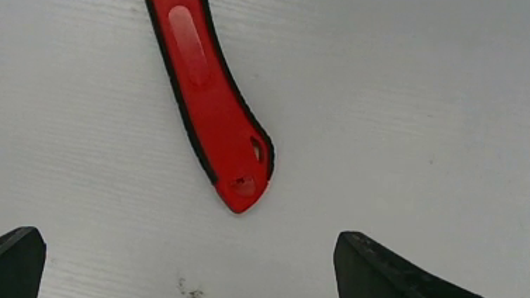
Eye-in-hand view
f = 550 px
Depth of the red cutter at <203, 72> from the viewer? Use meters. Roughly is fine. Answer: about 0.28 meters
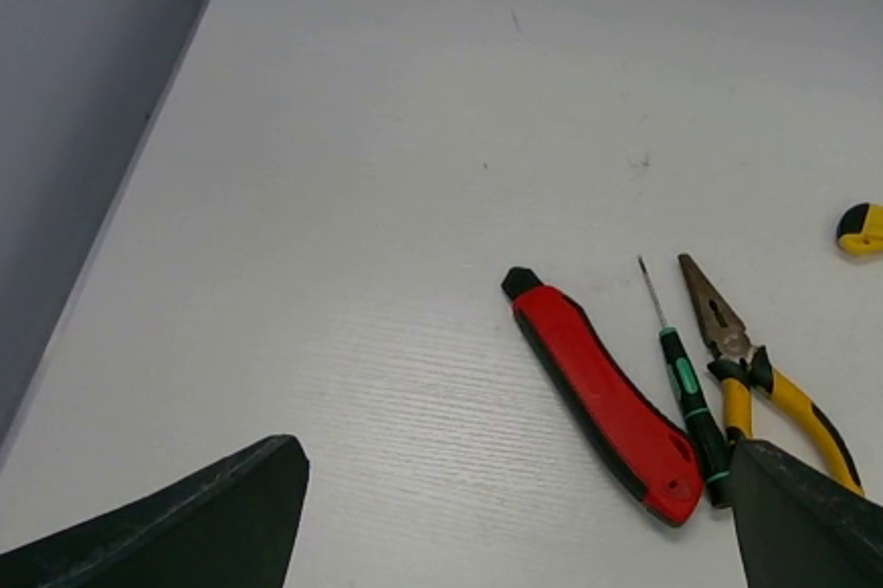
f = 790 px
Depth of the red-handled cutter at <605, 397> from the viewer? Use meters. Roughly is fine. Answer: about 0.38 meters
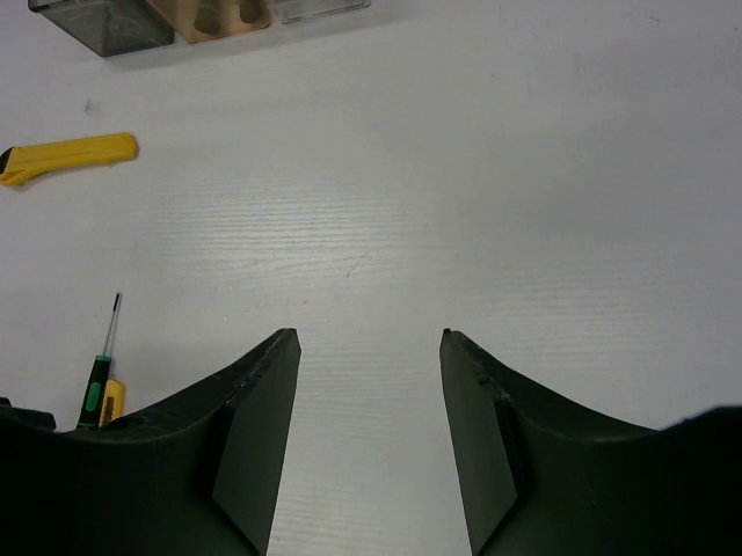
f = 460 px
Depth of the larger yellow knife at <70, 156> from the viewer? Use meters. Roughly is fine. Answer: about 0.37 meters
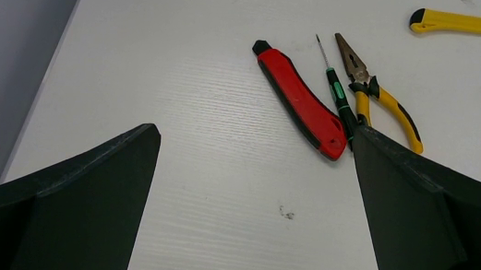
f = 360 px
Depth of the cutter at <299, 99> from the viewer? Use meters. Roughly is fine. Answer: about 0.37 meters
